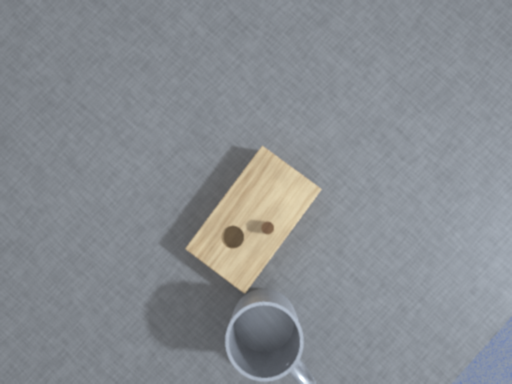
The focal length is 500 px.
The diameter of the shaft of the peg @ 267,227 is 0.5 in.
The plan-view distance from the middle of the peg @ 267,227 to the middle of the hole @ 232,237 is 1.4 in.
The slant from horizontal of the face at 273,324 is 0 deg.
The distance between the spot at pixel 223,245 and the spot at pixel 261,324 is 3.8 in.
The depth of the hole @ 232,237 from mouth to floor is 0.9 in.
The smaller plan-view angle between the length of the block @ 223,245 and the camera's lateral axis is 53 deg.
